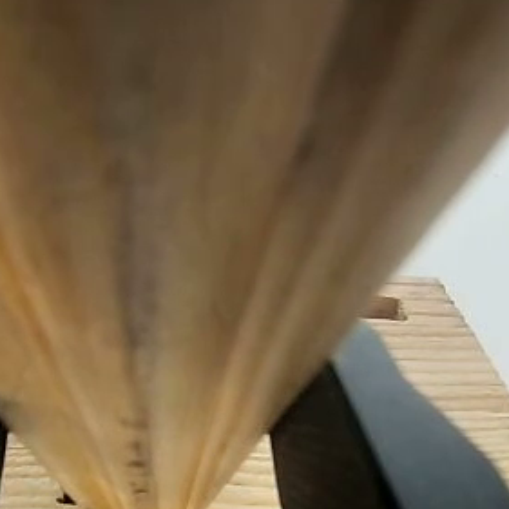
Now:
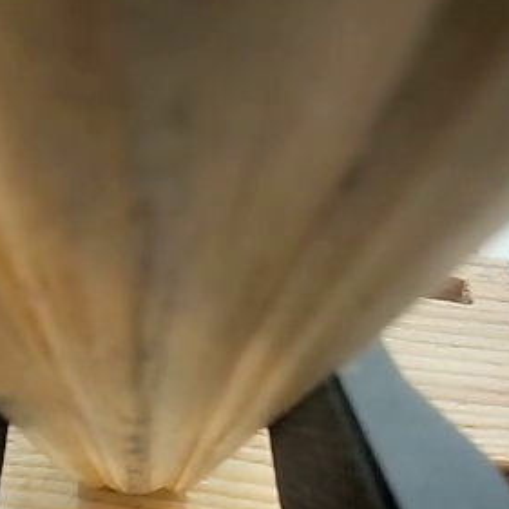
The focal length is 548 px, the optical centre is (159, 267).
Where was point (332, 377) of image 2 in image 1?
on the gripper
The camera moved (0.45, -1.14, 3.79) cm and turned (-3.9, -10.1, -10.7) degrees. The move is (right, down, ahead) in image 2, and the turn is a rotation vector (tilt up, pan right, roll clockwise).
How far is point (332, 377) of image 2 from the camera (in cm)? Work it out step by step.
In image 1: it moves with the camera, so can't triangulate
Depth ~ 6.7 cm
